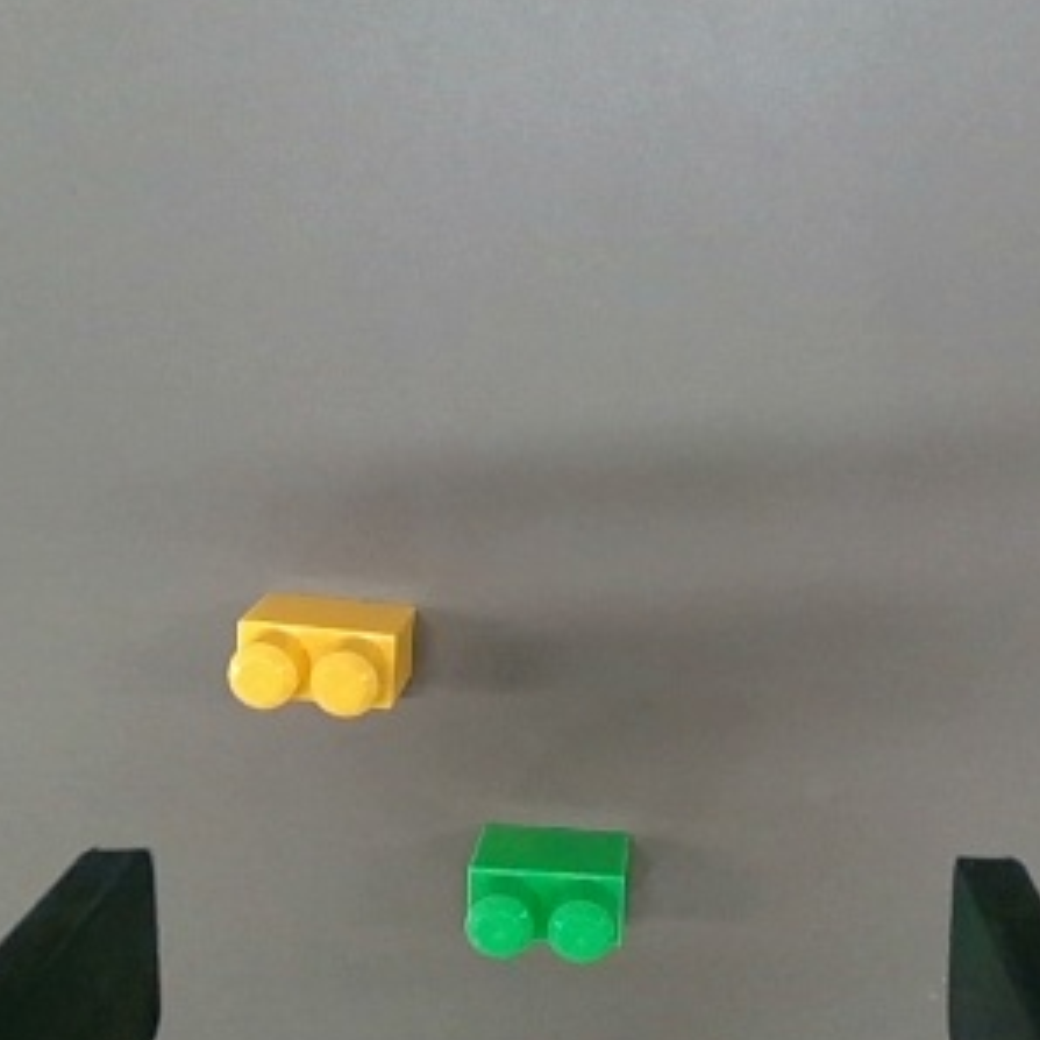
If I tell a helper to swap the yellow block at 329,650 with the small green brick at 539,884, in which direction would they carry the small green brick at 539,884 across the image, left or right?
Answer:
Left
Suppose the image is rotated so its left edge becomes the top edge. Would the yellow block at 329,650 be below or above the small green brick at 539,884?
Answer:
Above
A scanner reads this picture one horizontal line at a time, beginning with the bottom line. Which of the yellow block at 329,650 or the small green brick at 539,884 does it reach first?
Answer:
The small green brick
